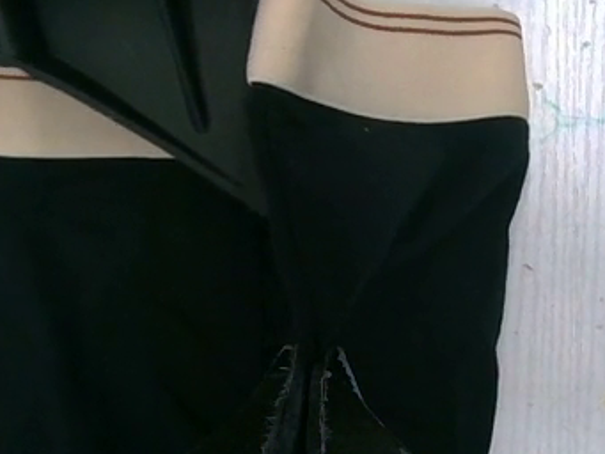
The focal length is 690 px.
The surface at (497,229) has a depth from the camera of 22.3 cm.
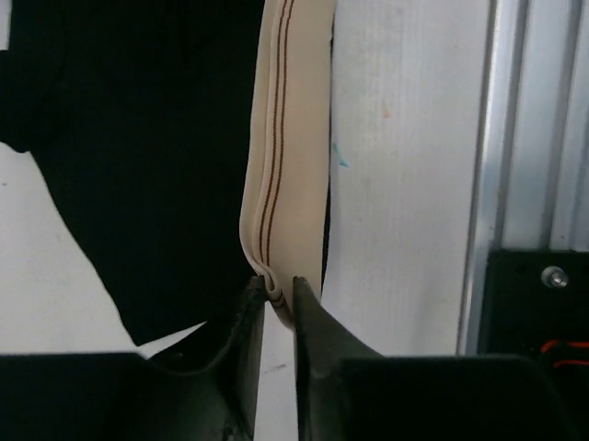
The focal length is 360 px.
The surface at (181,97) has a depth from the camera of 20.7 cm.
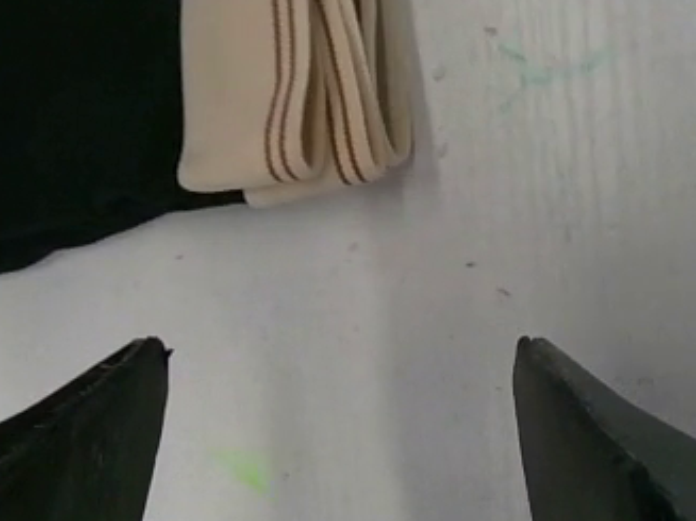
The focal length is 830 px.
The surface at (139,368) has a depth from the camera of 13.1 cm.
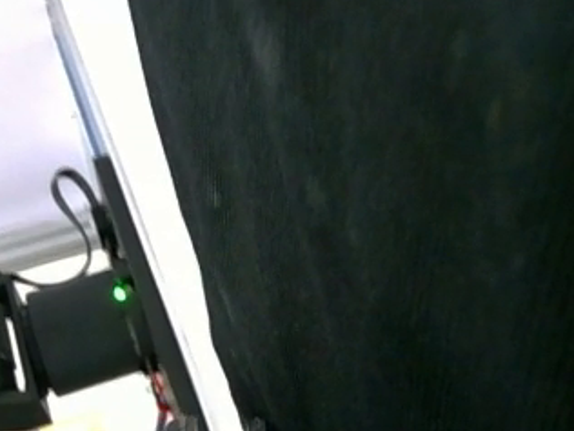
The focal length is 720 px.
The surface at (447,413) has a depth from the camera of 9.5 cm.
